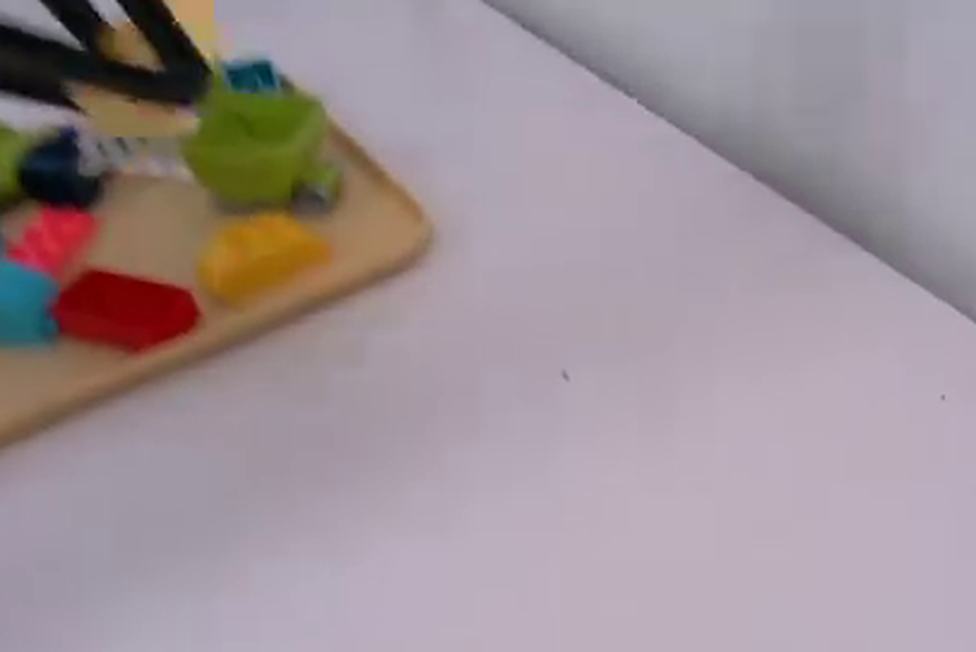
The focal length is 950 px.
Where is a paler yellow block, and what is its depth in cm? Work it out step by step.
Position in the image: (253, 253)
Endpoints: (201, 278), (308, 228)
Size in the image = sqrt((308 - 201)^2 + (278 - 228)^2) = 118 px
True size ≈ 6.0 cm
Depth = focal length * true size / size in the image = 950 * 6.0 / 118 = 48.3 cm
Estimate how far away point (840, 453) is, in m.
0.410
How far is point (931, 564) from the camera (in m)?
0.370
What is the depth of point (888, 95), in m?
0.475
